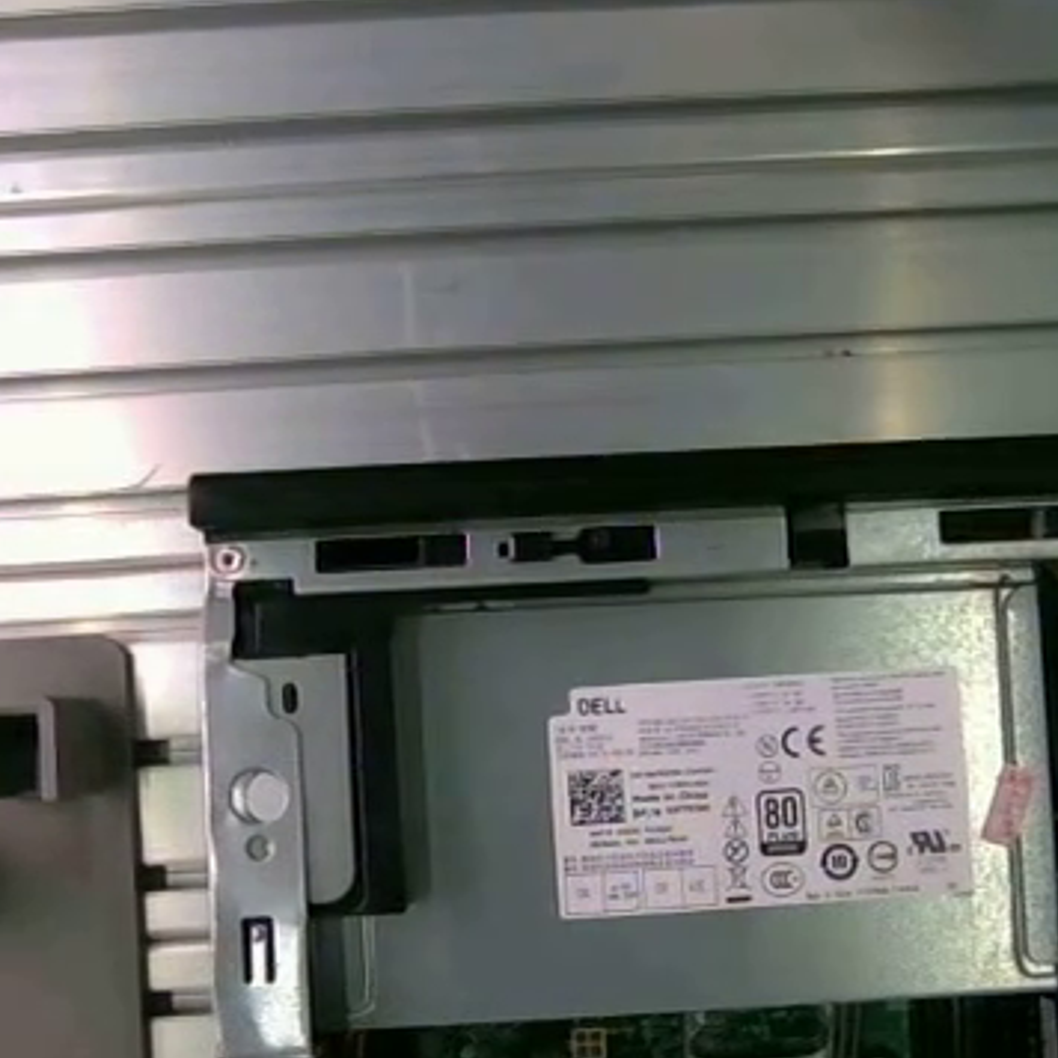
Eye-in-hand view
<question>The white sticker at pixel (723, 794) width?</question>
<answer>Edge to edge, the white sticker at pixel (723, 794) spans 42 mm.</answer>
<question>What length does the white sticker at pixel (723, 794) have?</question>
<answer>The estimate for the length of the white sticker at pixel (723, 794) is 77 mm.</answer>
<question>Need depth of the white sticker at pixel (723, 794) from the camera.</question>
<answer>The z-distance from the camera to the white sticker at pixel (723, 794) is 218 mm.</answer>
